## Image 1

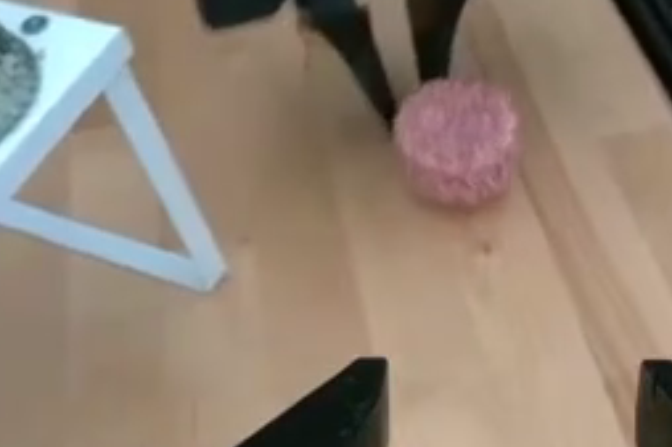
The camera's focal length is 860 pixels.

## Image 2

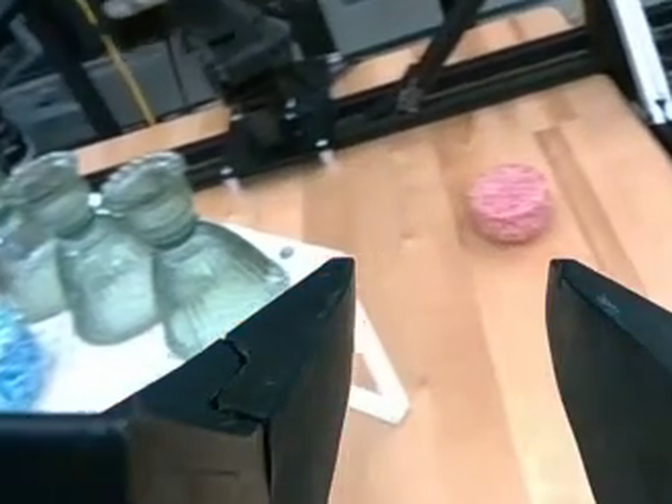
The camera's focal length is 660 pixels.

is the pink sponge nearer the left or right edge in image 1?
right

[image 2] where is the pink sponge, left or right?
right

